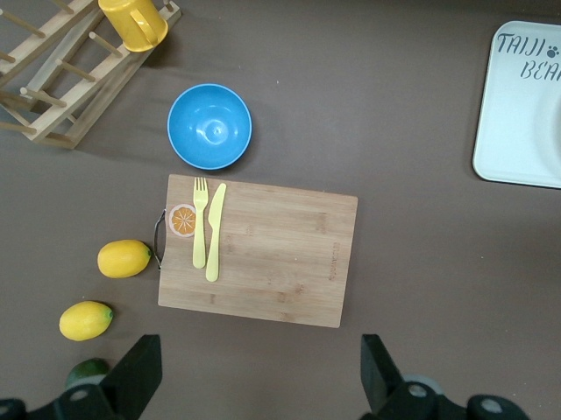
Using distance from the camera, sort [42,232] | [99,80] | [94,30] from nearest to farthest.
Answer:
[99,80] → [94,30] → [42,232]

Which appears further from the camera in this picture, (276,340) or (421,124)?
(276,340)

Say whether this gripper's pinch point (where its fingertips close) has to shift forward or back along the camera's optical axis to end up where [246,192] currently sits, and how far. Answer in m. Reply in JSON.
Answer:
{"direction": "forward", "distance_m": 0.418}

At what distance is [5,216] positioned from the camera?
610mm

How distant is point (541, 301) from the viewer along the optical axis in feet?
1.994

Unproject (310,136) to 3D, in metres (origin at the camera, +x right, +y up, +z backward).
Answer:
(0.048, 0.135, -0.588)

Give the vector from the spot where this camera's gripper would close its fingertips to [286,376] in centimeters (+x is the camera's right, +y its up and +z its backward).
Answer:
(1.6, -24.2, -46.5)

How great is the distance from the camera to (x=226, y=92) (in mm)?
543

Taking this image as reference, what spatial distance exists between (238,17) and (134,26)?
17.6 centimetres

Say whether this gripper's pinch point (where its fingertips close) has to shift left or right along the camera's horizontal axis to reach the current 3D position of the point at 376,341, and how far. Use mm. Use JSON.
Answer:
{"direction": "right", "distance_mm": 49}

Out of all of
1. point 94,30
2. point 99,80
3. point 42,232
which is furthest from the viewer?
point 42,232

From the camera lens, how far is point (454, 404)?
10.6cm

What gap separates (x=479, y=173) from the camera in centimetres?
58.5

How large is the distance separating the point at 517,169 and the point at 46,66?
81.9 cm

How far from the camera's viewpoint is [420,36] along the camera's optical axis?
22.46 inches

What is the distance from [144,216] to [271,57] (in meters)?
0.357

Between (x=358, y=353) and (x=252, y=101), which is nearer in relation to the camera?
(x=252, y=101)

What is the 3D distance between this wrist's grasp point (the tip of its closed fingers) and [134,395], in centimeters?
6.0

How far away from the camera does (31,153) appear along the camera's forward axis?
599 mm

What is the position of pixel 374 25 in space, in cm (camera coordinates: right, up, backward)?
(15.5, 31.8, -57.0)

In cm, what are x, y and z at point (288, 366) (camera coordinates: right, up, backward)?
(1.0, -28.3, -62.8)

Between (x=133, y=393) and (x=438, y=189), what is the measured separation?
584mm

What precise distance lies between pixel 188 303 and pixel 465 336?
0.508 metres

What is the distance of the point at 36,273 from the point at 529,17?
3.188 ft

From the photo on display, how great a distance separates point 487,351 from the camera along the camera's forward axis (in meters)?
0.619

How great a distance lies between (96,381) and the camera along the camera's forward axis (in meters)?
0.582
